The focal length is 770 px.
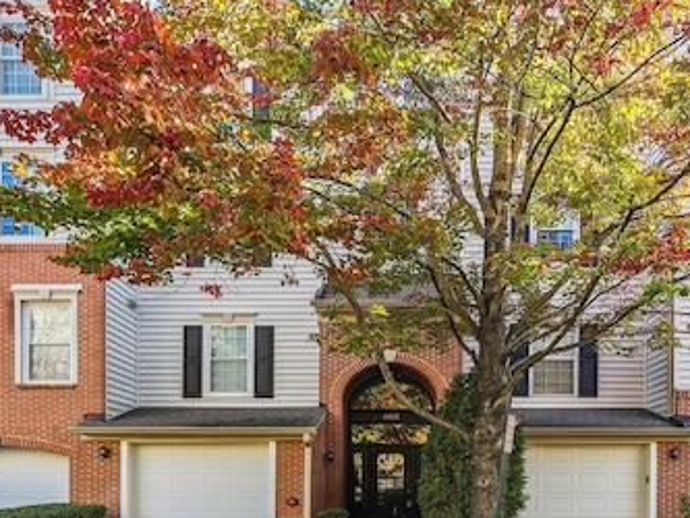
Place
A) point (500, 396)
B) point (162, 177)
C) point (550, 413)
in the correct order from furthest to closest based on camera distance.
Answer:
point (550, 413) > point (500, 396) > point (162, 177)

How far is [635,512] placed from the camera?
14.8 meters

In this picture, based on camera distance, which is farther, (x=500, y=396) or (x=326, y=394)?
(x=326, y=394)

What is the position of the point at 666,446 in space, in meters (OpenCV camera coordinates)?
(6.28, 3.68, 14.59)

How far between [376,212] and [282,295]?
8.17m

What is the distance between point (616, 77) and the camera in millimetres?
8551

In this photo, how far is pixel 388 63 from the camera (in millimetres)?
8077

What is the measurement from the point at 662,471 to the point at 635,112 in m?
8.75

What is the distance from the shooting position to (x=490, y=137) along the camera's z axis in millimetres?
9958

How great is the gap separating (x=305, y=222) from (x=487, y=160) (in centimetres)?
882

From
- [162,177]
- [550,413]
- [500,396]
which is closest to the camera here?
[162,177]

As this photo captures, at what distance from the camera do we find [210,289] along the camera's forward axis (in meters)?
10.6

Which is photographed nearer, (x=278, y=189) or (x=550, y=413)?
(x=278, y=189)

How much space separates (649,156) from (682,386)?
5.97 meters

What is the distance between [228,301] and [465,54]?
34.1ft

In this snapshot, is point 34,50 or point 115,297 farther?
point 115,297

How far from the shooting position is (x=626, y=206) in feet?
28.2

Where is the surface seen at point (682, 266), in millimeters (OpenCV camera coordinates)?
(4007, 94, 8738)

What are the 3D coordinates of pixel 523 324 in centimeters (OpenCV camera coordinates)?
(237, 87, 1008)

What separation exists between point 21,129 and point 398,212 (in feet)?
13.9

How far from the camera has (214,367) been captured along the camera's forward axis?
17.5 m

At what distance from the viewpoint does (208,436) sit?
15776 millimetres

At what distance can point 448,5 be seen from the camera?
823 cm
